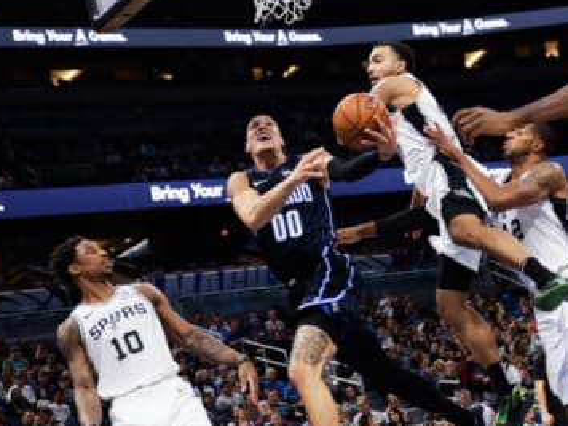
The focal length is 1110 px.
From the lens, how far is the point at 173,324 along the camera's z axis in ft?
22.9

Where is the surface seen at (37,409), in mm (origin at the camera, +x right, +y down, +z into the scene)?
(-3563, 2844, 16172)

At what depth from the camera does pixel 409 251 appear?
27.7 metres

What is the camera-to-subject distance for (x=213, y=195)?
27.7 m

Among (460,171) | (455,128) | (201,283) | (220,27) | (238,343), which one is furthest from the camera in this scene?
(220,27)

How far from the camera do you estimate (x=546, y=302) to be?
5458 mm

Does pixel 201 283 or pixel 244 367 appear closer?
pixel 244 367

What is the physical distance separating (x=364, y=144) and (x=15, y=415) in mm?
11888

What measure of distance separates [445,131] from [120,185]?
21.9 meters

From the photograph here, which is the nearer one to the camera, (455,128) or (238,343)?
(455,128)

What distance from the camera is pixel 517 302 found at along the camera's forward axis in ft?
82.3

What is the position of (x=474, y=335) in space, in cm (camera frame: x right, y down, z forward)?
(116, 75, 667)

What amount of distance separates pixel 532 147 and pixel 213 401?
10235 mm

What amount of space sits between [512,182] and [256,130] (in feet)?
5.39

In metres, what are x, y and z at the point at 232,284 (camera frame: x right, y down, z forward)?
(-1.18, 1.65, 25.41)

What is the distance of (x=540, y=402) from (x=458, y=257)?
763cm

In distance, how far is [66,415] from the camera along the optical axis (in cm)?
1609

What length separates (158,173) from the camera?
28224 mm

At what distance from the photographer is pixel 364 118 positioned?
601cm

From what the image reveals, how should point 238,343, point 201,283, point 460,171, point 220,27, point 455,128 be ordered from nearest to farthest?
1. point 455,128
2. point 460,171
3. point 238,343
4. point 201,283
5. point 220,27

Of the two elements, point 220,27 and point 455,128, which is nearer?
point 455,128

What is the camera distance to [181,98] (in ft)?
111

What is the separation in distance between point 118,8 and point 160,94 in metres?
24.3
